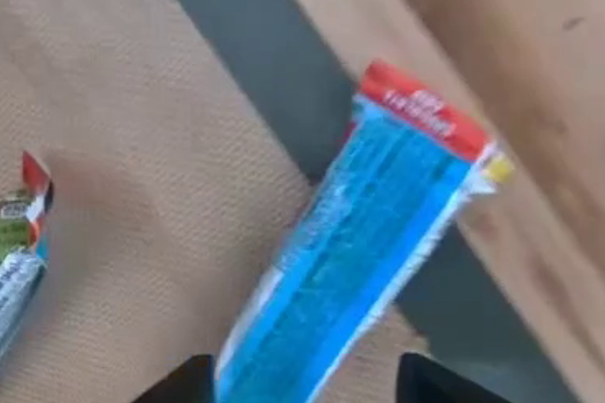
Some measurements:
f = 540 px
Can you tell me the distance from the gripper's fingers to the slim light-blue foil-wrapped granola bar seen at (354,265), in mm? 33
